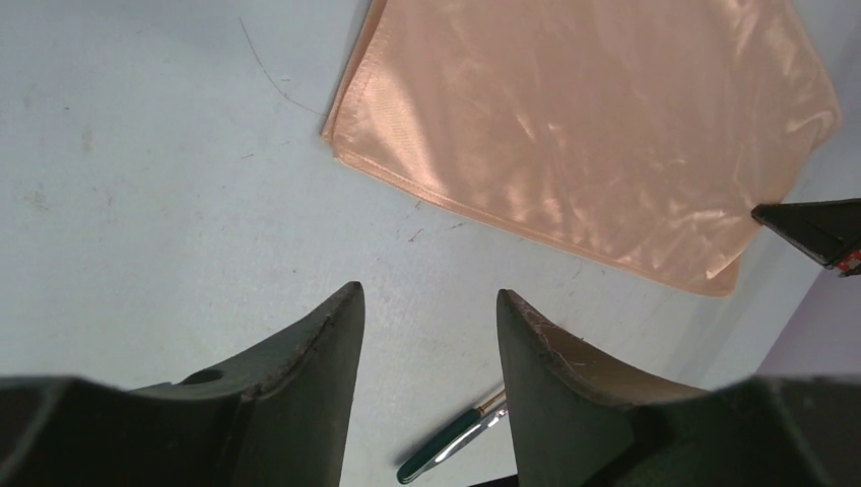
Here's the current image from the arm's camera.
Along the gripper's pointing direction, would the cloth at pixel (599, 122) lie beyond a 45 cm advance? no
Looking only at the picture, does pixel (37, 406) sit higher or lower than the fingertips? In the picture, pixel (37, 406) appears lower than the fingertips.
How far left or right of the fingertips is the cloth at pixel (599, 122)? Approximately 12.0 cm right.
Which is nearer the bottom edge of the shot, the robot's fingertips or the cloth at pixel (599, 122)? The robot's fingertips are nearer the bottom of the shot than the cloth at pixel (599, 122).
